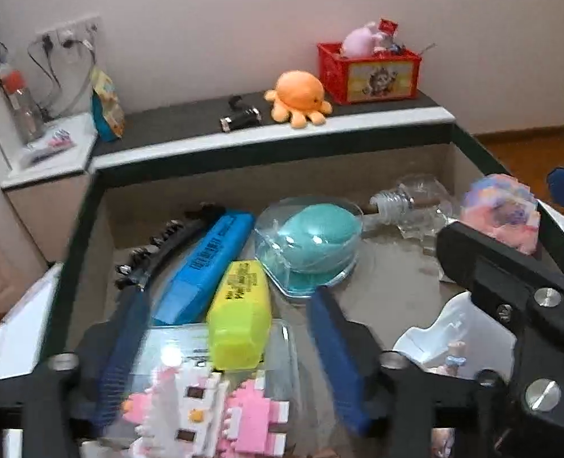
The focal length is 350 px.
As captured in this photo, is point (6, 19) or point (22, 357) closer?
point (22, 357)

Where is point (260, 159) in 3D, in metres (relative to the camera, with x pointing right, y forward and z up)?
(-0.014, 0.233, 0.047)

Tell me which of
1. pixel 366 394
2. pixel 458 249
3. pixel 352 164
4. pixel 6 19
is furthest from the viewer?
pixel 6 19

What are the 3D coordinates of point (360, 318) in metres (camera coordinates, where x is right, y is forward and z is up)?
(0.045, 0.192, -0.050)

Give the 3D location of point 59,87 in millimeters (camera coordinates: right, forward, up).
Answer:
(-754, 957, 486)

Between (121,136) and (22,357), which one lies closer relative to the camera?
(22,357)

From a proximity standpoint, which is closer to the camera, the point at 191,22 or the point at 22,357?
the point at 22,357

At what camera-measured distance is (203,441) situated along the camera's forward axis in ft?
0.31

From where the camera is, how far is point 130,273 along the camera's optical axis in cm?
20.0

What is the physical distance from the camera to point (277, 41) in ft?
3.58

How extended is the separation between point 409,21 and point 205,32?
803mm

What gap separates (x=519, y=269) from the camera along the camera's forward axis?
0.07 m

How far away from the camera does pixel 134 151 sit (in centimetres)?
91.6

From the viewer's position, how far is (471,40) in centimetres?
125.4

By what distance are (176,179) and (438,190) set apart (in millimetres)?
187

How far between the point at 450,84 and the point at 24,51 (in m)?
1.75

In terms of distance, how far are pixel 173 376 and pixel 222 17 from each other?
3.805 feet

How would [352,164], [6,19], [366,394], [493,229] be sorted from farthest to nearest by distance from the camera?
[6,19] > [352,164] > [493,229] > [366,394]

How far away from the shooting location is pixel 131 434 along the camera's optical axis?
0.11 metres

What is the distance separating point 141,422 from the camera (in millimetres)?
102

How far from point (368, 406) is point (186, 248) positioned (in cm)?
17.9

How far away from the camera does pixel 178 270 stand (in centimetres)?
19.7

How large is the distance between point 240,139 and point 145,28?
0.52 meters
